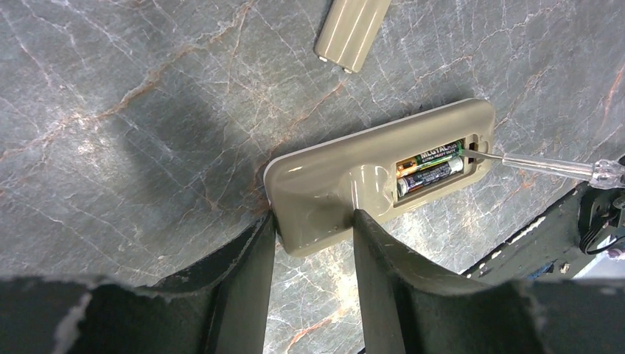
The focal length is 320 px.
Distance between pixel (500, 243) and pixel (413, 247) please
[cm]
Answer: Roughly 9.7 cm.
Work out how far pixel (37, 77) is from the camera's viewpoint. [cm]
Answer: Its depth is about 9.9 cm.
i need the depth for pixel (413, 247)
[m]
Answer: Estimated at 0.207 m.
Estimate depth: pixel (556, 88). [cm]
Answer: It's 22.1 cm away.
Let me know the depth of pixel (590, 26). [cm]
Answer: It's 21.7 cm away.
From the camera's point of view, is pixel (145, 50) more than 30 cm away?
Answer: nope
